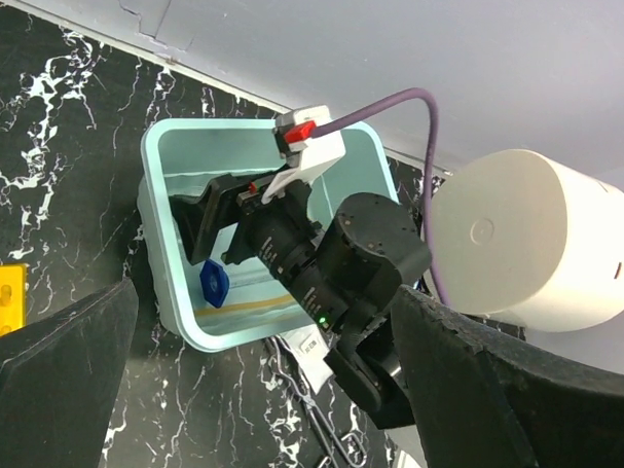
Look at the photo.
distance from point (83, 20) to the blue cap at (214, 282) (centimetres):
36.2
distance from point (497, 63) to point (454, 129) (centimetres):
14.9
distance from point (178, 224) to point (499, 306) (centimetres):
41.8
distance from point (445, 366) to point (110, 64) (centimetres):
56.6
range to the blue cap at (214, 282) (centimetres):
50.5
point (110, 64) camera depth (centimetres):
53.2
